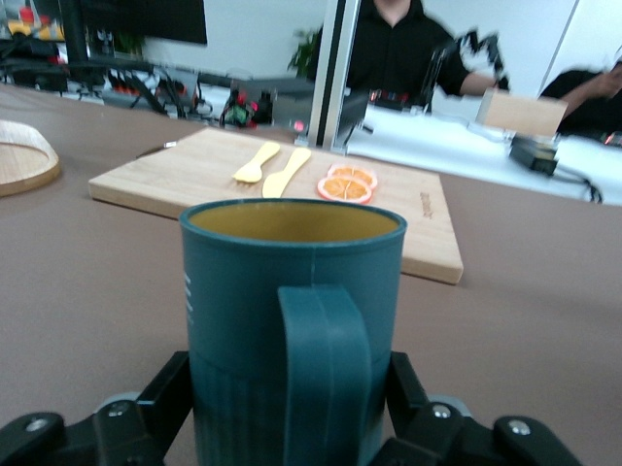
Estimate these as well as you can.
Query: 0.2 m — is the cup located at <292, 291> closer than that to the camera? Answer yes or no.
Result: yes
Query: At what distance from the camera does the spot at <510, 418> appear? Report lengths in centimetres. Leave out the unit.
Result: 10.4
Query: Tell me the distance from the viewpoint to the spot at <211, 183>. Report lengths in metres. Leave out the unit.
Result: 0.366
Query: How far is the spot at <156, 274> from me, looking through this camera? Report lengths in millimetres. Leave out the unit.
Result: 255
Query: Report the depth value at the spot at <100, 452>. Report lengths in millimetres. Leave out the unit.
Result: 86
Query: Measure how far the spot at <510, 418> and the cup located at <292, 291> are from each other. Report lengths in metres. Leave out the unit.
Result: 0.071
